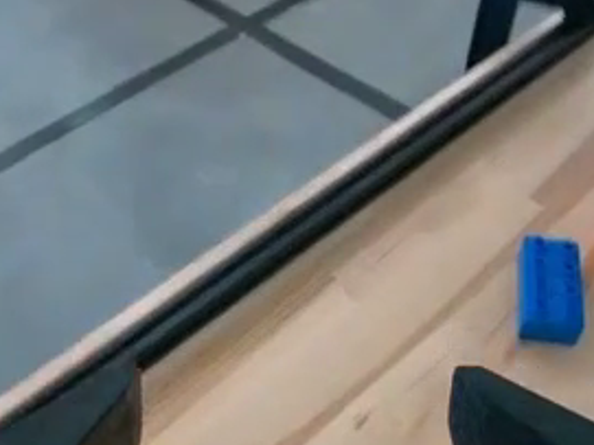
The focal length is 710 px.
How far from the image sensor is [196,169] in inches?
72.85

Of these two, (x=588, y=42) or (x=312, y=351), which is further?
(x=588, y=42)

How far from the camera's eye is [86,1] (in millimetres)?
2450

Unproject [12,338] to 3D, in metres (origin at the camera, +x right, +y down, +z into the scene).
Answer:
(-0.629, 0.256, 1.509)

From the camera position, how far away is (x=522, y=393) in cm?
9.5

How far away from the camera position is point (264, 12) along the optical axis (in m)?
2.330

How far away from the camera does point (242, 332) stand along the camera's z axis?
0.415 meters

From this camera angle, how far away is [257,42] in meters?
2.221

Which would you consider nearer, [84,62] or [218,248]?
[218,248]

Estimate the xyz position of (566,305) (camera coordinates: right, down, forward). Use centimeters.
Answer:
(14.8, 4.7, 40.1)

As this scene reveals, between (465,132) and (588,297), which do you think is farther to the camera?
(465,132)

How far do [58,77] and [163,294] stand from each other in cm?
190.9

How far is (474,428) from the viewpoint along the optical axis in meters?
0.098

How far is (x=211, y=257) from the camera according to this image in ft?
1.460

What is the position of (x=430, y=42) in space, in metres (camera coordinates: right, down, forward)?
(0.388, -0.524, 2.169)

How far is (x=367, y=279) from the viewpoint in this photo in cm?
44.1

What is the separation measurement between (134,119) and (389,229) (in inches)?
64.78

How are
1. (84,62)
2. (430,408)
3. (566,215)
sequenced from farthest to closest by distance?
(84,62) > (566,215) > (430,408)

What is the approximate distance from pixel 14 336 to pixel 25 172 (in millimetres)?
538

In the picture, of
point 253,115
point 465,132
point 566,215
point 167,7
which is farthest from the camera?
point 167,7

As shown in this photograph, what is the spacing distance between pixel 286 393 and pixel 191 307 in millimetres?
75

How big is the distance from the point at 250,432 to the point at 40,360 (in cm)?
122.7

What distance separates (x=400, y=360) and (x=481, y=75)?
10.06 inches
